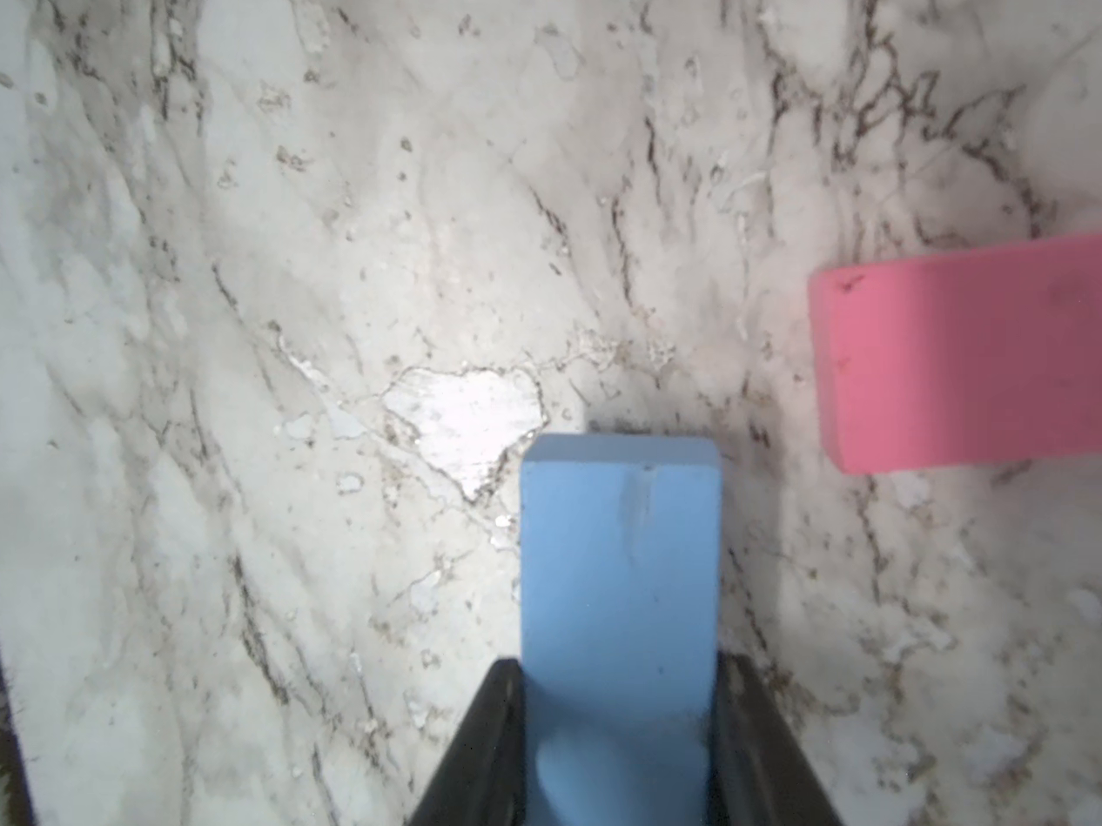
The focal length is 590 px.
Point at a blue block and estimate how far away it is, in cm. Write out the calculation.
Location: (621, 500)
Edge pixels: (522, 650), (715, 656)
Size in the image = sqrt((715 - 522)^2 + (656 - 650)^2) = 193 px
Real size: about 2.8 cm
Depth = focal length * real size / size in the image = 590 * 2.8 / 193 = 8.6 cm
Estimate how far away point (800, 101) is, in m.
0.098
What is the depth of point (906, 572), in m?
0.101
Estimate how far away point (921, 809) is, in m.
0.104
